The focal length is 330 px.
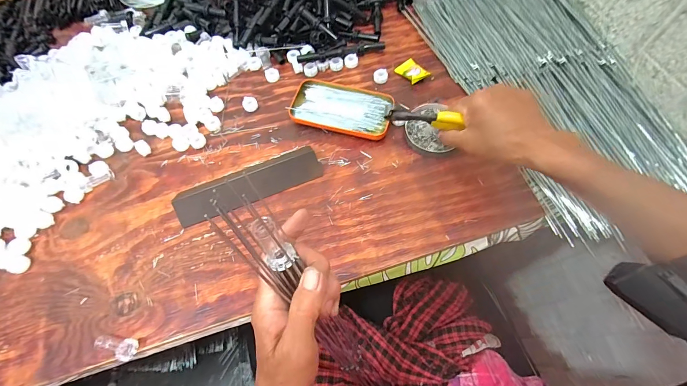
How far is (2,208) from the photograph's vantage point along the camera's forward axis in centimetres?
44.6

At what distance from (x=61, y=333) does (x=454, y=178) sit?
0.517 metres

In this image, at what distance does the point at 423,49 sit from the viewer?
53.4 cm

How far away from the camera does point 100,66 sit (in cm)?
52.1

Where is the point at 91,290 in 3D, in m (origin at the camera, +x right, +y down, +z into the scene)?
(-0.308, 0.119, 0.399)

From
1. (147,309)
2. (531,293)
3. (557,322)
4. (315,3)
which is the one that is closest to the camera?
(147,309)

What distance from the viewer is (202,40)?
1.833 feet

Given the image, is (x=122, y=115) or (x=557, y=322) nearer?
(x=122, y=115)

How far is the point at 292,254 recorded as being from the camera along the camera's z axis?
0.821 ft

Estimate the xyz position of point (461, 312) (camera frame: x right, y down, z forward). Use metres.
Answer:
(0.188, 0.191, 0.520)

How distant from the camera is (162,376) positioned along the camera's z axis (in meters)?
1.004

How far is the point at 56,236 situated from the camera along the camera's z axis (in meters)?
0.435

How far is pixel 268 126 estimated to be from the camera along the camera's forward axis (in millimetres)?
491

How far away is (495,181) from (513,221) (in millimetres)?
57

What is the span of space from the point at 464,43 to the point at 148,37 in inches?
21.29

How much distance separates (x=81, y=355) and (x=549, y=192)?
59.6 centimetres

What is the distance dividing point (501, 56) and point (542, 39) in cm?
6.5

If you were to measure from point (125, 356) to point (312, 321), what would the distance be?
0.257m

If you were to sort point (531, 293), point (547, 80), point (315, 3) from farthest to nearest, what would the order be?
point (531, 293) → point (315, 3) → point (547, 80)

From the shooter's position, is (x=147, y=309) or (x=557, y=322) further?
(x=557, y=322)

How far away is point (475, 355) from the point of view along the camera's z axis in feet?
1.601

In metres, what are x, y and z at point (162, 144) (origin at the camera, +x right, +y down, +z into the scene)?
(-0.270, -0.073, 0.486)

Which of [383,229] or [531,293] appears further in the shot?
[531,293]
